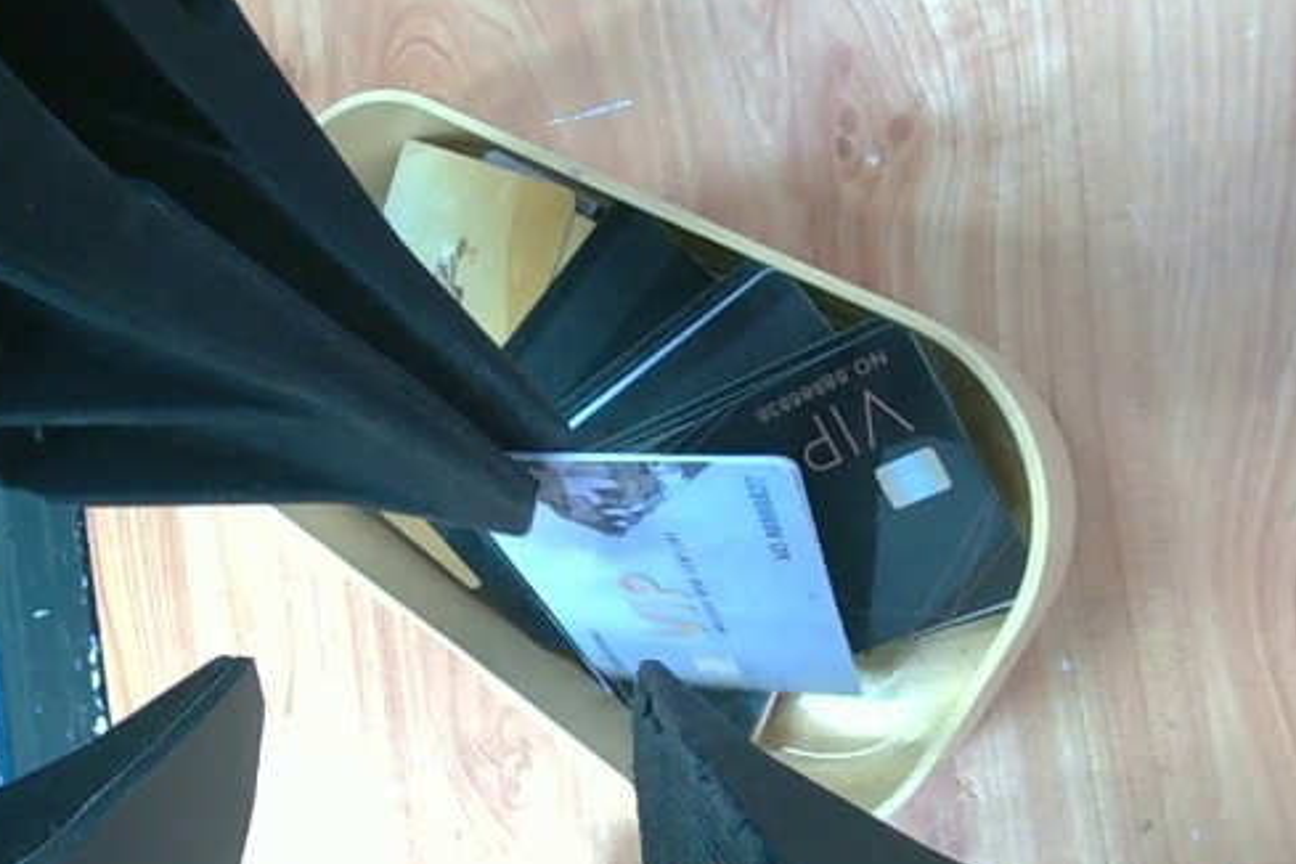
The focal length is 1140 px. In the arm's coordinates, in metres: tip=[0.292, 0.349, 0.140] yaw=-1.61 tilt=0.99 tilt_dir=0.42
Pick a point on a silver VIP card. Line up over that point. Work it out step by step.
Silver VIP card: pixel (666, 557)
Going straight down, the gripper lands at: (664, 639)
Offset right in the picture ≈ 0.008 m
Offset up in the picture ≈ 0.015 m
Picture right, in the arm's axes = (cos(yaw), sin(yaw)) = (cos(-1.61), sin(-1.61)) = (-0.039, -0.999)
Picture up, in the arm's axes = (-sin(yaw), cos(yaw)) = (0.999, -0.039)
Move = offset right × picture right + offset up × picture up = 0.008 × (-0.039, -0.999) + 0.015 × (0.999, -0.039) = (0.015, -0.009) m
Target = tip + move = (0.292, 0.349) + (0.015, -0.009) = (0.307, 0.340) m
Length of the move = √(0.015² + (-0.009)²) = 0.017 m
Lined up to begin with (within 0.02 m)? 0.017 < 0.02, so yes
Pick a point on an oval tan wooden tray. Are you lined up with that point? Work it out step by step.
Oval tan wooden tray: pixel (867, 740)
Going straight down, the gripper lands at: (664, 639)
Offset right in the picture ≈ 0.026 m
Offset up in the picture ≈ -0.022 m
Picture right, in the arm's axes = (cos(yaw), sin(yaw)) = (cos(-1.61), sin(-1.61)) = (-0.039, -0.999)
Picture up, in the arm's axes = (-sin(yaw), cos(yaw)) = (0.999, -0.039)
Move = offset right × picture right + offset up × picture up = 0.026 × (-0.039, -0.999) + (-0.022) × (0.999, -0.039) = (-0.023, -0.025) m
Target = tip + move = (0.292, 0.349) + (-0.023, -0.025) = (0.269, 0.324) m
Length of the move = √((-0.023)² + (-0.025)²) = 0.034 m
Lined up (within 0.02 m)? 0.034 ≥ 0.02, so no
